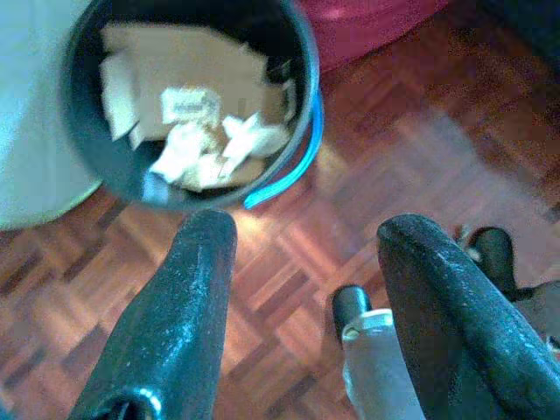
Judging from the image, how far is the bin at 188,97 from the point at 225,114? Give it in m. Return JSON.
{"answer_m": 0.056}
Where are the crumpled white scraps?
In the dark round bin
what's the real distance the point at 352,109 to the parquet floor at 421,150
Give it in m. Return JSON.
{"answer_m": 0.147}
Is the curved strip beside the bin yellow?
No, it's bright blue
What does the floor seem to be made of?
Wood
